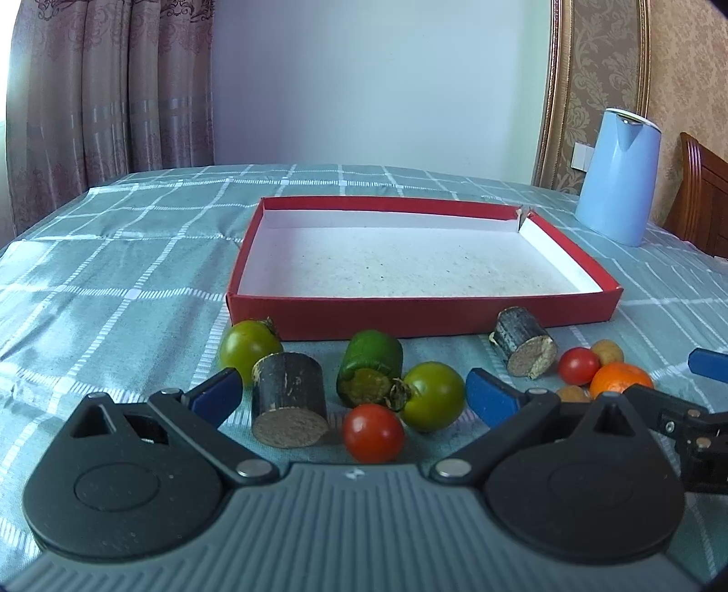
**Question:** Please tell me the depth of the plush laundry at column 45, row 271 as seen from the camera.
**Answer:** no plush laundry in view

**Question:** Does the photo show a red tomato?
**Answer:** yes

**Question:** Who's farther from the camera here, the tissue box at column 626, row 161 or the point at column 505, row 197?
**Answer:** not in the image

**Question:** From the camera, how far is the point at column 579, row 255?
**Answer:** 29.2cm

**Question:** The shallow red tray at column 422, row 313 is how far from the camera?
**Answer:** 20.3cm

